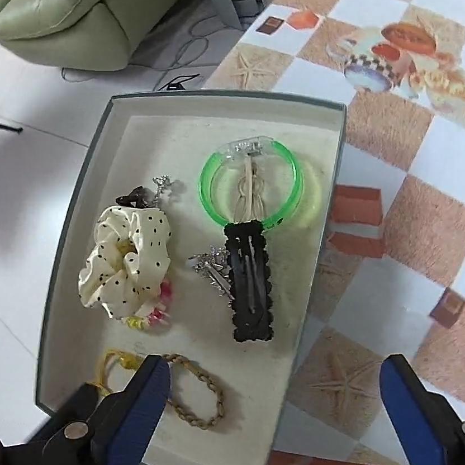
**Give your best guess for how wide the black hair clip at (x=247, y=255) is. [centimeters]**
Approximately 2.8 centimeters.

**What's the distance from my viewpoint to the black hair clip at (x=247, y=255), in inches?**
Approximately 9.2 inches.

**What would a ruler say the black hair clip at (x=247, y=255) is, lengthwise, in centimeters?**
Approximately 7.9 centimeters.

